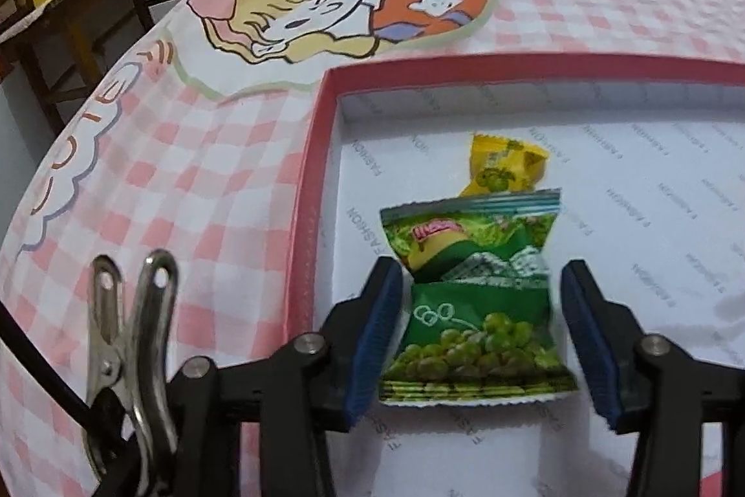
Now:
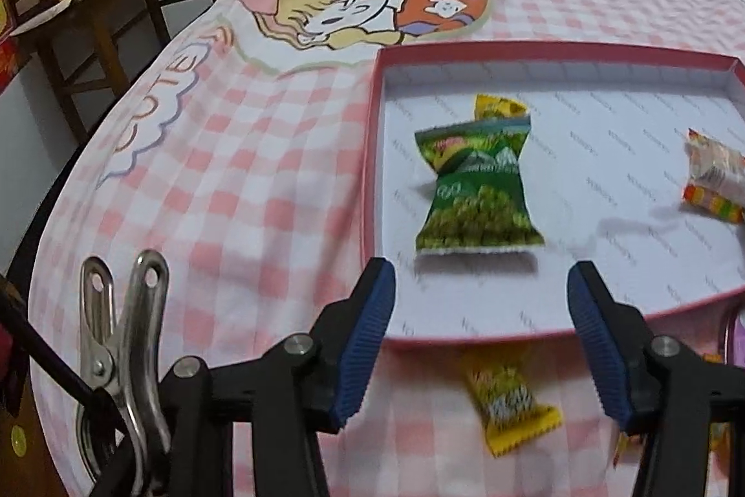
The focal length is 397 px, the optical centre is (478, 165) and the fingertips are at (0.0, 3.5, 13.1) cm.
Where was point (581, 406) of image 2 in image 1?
out of view
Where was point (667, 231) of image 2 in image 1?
[735, 334]
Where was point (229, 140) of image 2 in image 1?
[150, 198]
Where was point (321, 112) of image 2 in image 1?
[258, 161]
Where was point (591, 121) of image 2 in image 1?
[636, 170]
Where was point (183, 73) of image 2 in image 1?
[108, 105]
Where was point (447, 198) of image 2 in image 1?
[431, 325]
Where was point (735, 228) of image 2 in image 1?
out of view
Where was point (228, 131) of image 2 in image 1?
[150, 186]
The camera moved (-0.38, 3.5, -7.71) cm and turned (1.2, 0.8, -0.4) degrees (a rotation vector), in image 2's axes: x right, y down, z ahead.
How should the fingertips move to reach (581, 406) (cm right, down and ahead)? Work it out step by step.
In image 1: out of view, so can't triangulate
Depth ~ 14.7 cm
Right of the camera ~ 4.6 cm
Down from the camera ~ 10.5 cm
Offset = (right, down, depth) - fingertips = (4.6, 10.5, 14.7) - (0.0, 3.5, 13.1) = (4.6, 7.0, 1.6) cm
Would the fingertips close on that exact spot? no
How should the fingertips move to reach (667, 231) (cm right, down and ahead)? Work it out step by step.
In image 1: (735, 334)
Lens distortion: too large to triangulate
Depth ~ 20.2 cm
Right of the camera ~ 10.6 cm
Down from the camera ~ 3.7 cm
Offset = (right, down, depth) - fingertips = (10.6, 3.7, 20.2) - (0.0, 3.5, 13.1) = (10.6, 0.2, 7.1) cm
Would the fingertips close on that exact spot? no
